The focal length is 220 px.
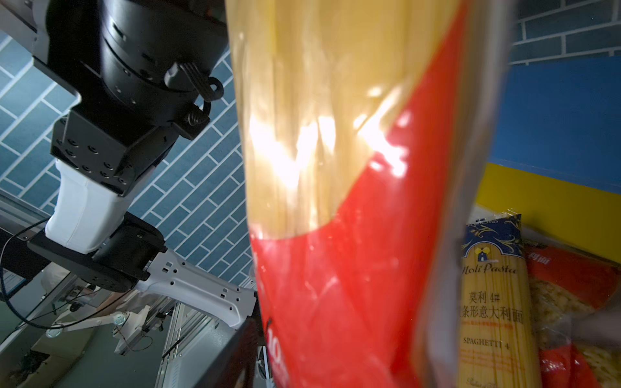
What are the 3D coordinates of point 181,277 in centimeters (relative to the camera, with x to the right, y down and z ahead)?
(-21.0, 12.9, 35.9)

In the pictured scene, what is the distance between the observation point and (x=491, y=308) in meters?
0.255

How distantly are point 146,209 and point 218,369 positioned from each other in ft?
2.291

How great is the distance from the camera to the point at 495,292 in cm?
26.4

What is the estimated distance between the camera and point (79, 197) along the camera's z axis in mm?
208

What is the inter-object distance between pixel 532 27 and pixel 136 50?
2.202 ft

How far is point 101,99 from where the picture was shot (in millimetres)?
153

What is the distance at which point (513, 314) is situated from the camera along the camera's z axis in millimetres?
240

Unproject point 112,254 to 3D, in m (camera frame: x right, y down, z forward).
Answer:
(-0.273, 0.078, 0.306)

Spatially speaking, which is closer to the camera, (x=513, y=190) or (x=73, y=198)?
(x=73, y=198)

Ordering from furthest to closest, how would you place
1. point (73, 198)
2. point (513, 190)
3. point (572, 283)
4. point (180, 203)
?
1. point (180, 203)
2. point (513, 190)
3. point (572, 283)
4. point (73, 198)

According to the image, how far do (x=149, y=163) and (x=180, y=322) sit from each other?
37.52 inches

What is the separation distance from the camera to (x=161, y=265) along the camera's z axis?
13.67 inches

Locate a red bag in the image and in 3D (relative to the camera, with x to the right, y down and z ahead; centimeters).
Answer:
(571, 303), at (29.9, 11.6, 23.8)

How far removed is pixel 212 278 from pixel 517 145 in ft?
1.722

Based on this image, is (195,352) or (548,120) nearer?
(548,120)

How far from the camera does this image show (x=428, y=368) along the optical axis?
6.2 cm

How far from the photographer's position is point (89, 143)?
0.522 ft

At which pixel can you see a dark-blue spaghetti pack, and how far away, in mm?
[490, 285], 272 mm
